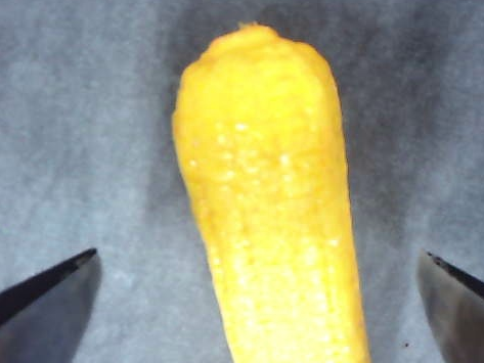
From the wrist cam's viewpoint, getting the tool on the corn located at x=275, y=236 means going up.
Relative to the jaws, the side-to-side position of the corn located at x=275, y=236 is 0.2 cm right.
